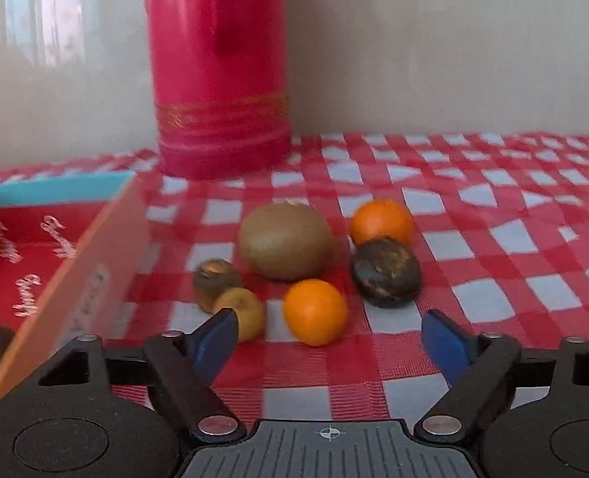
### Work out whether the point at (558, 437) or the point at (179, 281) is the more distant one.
the point at (179, 281)

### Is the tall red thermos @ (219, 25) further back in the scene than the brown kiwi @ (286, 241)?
yes

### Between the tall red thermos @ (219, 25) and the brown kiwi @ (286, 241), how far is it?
7.6 inches

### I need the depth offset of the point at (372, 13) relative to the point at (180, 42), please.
4.5 inches

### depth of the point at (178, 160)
14.2 inches

